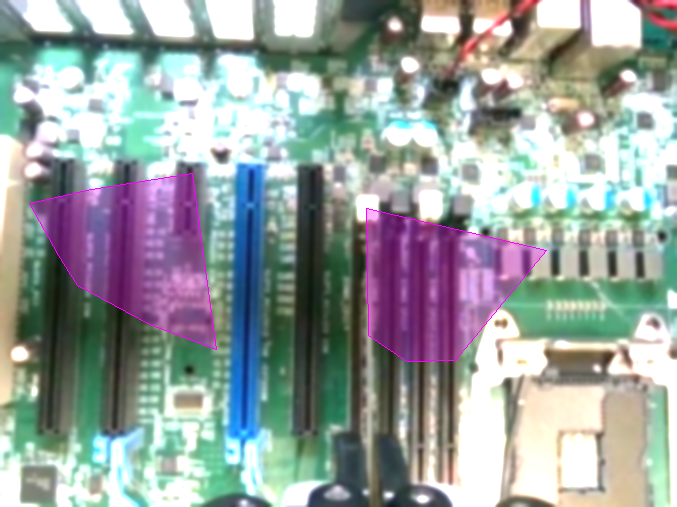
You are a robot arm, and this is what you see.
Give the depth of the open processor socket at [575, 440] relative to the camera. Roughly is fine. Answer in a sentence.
I'd estimate 8 in.
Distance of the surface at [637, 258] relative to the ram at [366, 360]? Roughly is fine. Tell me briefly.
Around 4 in, point to point.
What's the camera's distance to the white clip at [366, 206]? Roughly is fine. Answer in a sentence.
The depth is 7 in.
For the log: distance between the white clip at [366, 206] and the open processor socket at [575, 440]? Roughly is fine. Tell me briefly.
Around 4 in, point to point.
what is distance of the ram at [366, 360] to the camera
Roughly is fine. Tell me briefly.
Approximately 8 in.
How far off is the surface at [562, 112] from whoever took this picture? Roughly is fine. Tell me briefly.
About 8 in from the camera.
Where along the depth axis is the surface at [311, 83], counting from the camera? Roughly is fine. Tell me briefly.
Looks like 8 in.
